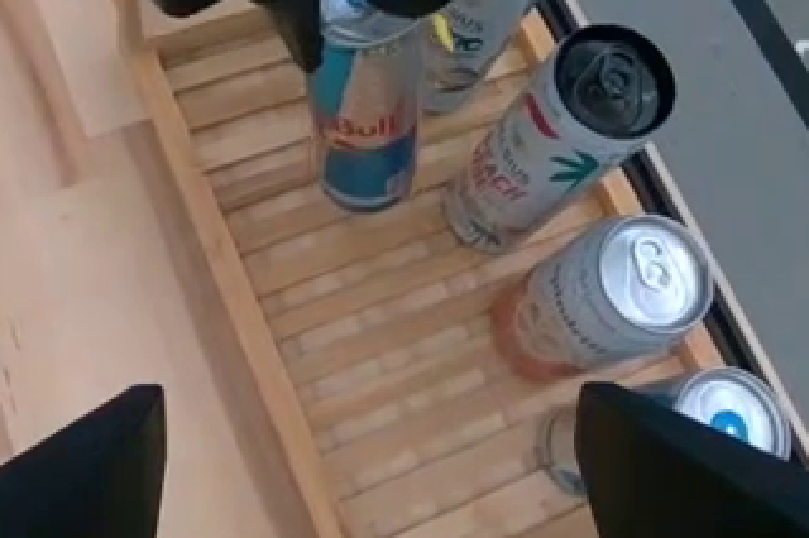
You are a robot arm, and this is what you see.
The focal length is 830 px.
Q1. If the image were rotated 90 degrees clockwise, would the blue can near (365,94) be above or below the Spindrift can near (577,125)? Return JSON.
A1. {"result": "above"}

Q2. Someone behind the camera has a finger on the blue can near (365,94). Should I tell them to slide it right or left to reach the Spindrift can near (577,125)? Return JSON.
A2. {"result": "right"}

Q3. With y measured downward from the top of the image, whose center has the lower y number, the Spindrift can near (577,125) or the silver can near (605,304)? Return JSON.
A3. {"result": "the Spindrift can"}

